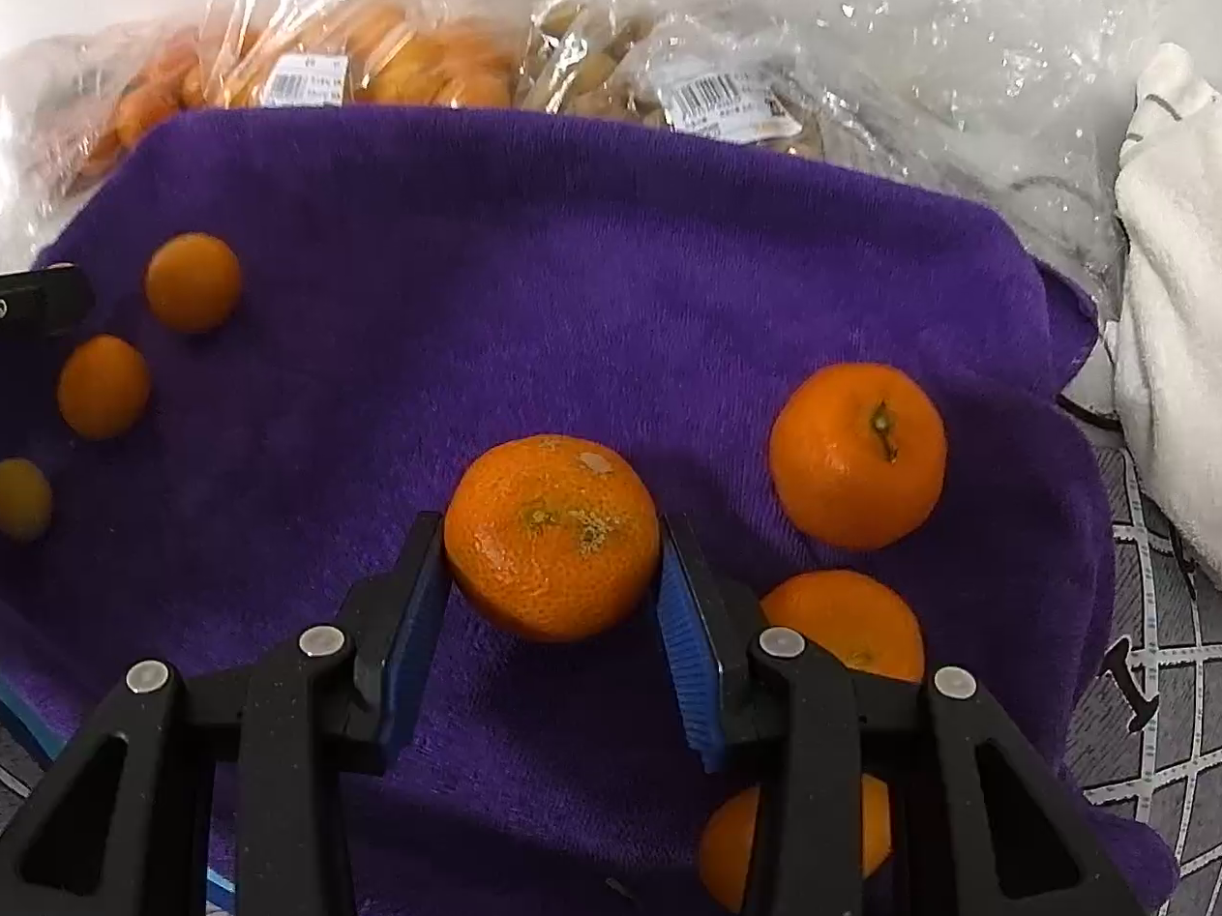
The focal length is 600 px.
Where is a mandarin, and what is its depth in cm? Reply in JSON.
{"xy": [551, 538], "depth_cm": 10.0}
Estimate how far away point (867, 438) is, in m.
0.107
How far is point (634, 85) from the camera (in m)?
0.186
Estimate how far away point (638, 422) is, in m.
0.149
